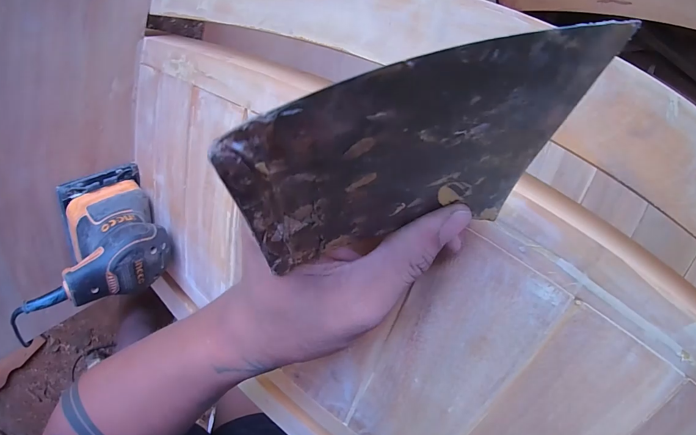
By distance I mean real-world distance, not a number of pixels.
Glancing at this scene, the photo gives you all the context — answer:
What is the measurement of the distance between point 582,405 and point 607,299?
63mm

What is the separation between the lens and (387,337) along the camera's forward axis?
0.217 metres

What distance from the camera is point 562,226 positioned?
5.58 inches

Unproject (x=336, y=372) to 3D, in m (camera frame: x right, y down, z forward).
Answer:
(-0.009, 0.111, 0.256)

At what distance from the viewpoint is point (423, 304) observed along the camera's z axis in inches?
7.67

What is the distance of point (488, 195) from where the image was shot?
0.470 ft

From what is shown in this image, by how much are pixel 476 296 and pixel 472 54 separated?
0.136 metres

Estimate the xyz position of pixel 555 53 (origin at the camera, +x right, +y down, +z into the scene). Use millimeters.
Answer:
(45, -39, 70)

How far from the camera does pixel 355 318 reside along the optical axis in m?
0.138

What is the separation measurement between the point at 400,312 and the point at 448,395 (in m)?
0.060

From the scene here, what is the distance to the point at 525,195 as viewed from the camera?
149 mm

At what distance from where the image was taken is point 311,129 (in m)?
0.069

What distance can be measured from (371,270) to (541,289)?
3.22 inches

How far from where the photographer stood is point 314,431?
0.306 meters

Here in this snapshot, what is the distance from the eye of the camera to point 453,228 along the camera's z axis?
0.143m

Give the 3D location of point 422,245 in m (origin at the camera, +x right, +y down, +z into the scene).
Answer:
(0.028, 0.010, 0.139)
